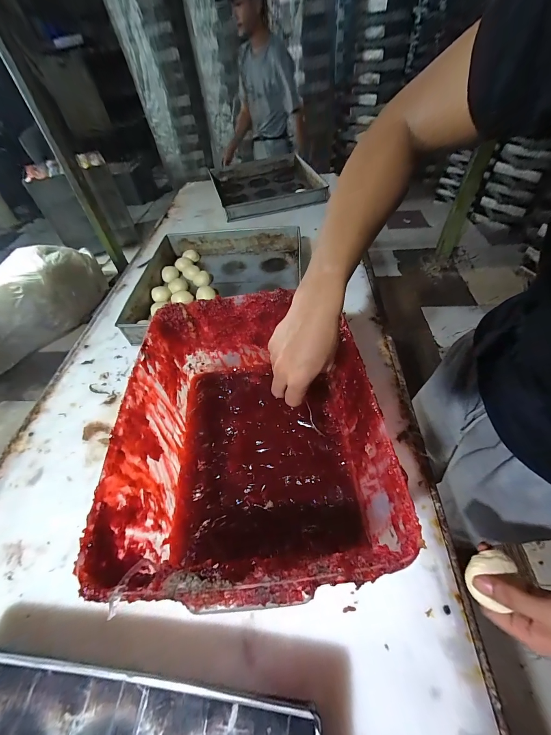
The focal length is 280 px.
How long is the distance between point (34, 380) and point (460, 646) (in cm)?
239.2

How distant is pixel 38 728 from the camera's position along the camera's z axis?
301mm

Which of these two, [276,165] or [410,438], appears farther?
[276,165]

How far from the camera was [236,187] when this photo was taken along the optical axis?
1237 mm

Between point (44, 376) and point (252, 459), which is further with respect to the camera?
point (44, 376)

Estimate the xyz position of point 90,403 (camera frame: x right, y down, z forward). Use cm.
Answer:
(-37.6, 7.3, 57.6)

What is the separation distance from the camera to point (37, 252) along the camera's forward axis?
80.42 inches

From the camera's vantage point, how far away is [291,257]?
33.88 inches

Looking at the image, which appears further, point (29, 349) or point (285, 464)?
point (29, 349)

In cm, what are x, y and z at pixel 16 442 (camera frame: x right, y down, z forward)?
(-48.4, 14.0, 53.1)

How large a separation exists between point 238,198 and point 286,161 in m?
0.32

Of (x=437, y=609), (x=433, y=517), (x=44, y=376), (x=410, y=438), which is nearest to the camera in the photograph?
(x=437, y=609)

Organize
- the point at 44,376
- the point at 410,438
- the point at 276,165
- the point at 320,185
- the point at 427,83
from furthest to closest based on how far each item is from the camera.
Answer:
the point at 44,376, the point at 276,165, the point at 320,185, the point at 410,438, the point at 427,83

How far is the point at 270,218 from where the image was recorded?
106.3 cm

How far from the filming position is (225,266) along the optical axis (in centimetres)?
86.1

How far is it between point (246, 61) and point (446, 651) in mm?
2750

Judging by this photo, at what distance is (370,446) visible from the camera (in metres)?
0.32

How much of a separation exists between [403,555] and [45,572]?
475mm

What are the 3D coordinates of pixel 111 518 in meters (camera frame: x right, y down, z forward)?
(-0.157, 0.144, 0.271)

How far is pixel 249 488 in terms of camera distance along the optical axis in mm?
406

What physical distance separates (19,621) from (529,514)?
78.4 centimetres

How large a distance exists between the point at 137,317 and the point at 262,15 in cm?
222.1

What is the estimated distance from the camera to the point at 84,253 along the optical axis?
231.4 centimetres
